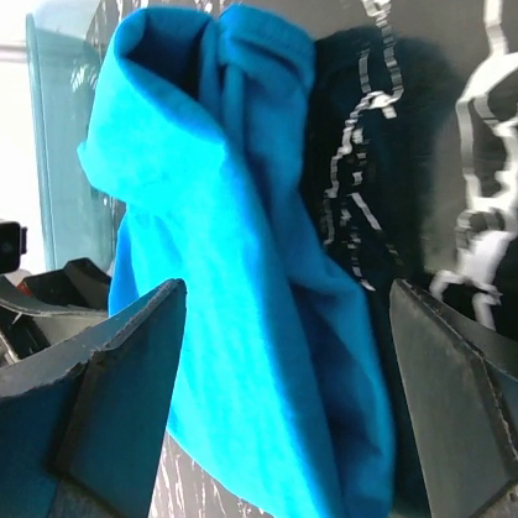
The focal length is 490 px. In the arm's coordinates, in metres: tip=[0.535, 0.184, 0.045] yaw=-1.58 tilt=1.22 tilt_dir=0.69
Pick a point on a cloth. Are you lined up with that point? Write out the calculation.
Cloth: pixel (281, 407)
Spot straight below the gripper: (287, 289)
Gap right in the picture ≈ -0.002 m
Gap up in the picture ≈ -0.037 m
Picture right, in the arm's axes = (cos(yaw), sin(yaw)) = (cos(-1.58), sin(-1.58)) = (-0.009, -1.000)
Picture up, in the arm's axes = (-sin(yaw), cos(yaw)) = (1.000, -0.009)
Move = gap right · picture right + gap up · picture up = -0.002 · (-0.009, -1.000) + (-0.037) · (1.000, -0.009) = (-0.037, 0.002) m
New position = tip + move = (0.535, 0.184) + (-0.037, 0.002) = (0.498, 0.186) m
Distance to move = √((-0.037)² + 0.002²) = 0.037 m
Lined up (within 0.02 m)? 0.037 ≥ 0.02, so no
